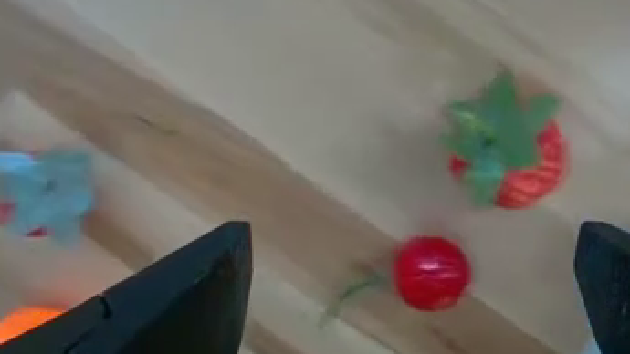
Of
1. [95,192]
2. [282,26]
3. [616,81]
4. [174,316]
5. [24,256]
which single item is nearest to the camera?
[174,316]

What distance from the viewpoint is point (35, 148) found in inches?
9.44

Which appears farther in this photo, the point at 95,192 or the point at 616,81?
the point at 95,192

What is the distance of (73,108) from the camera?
0.737ft

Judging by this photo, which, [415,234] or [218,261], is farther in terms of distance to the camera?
[415,234]

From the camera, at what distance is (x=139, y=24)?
20.0 cm

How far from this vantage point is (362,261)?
0.217 meters

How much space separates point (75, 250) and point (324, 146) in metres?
0.126

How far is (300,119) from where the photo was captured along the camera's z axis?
0.649 feet

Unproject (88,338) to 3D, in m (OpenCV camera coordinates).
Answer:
(-0.024, 0.017, 0.067)

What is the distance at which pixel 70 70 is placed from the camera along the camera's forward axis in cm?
21.7

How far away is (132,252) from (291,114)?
0.324ft

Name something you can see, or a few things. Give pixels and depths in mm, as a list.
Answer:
- cherry [428,270]: 191 mm

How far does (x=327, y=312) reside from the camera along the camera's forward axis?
234 mm

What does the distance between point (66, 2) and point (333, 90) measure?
0.096 metres

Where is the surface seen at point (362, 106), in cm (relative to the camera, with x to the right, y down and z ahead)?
(1.6, -2.3, 18.9)

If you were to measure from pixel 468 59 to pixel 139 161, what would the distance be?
127mm

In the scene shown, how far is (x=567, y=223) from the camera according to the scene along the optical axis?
0.608 feet
